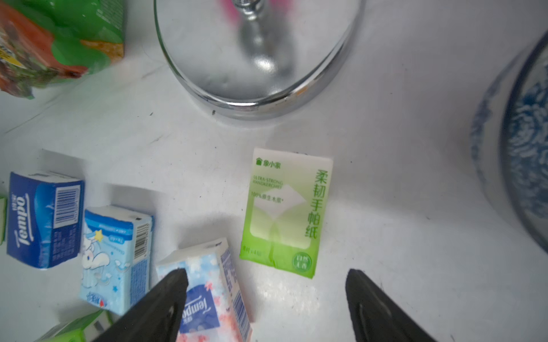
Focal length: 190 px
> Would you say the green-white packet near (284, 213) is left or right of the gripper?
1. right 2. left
1. right
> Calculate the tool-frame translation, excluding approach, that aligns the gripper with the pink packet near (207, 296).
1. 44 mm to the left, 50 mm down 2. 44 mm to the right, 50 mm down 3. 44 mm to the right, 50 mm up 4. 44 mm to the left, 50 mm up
1. 44 mm to the left, 50 mm down
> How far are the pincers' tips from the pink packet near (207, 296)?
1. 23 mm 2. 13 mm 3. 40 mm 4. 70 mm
4. 70 mm
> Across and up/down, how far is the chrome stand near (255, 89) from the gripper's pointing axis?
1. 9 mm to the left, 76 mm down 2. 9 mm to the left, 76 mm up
2. 9 mm to the left, 76 mm up
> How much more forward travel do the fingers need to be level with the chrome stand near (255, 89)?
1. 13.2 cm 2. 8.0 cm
2. 8.0 cm
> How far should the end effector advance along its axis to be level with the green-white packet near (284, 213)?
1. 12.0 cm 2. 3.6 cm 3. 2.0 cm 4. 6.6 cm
2. 3.6 cm
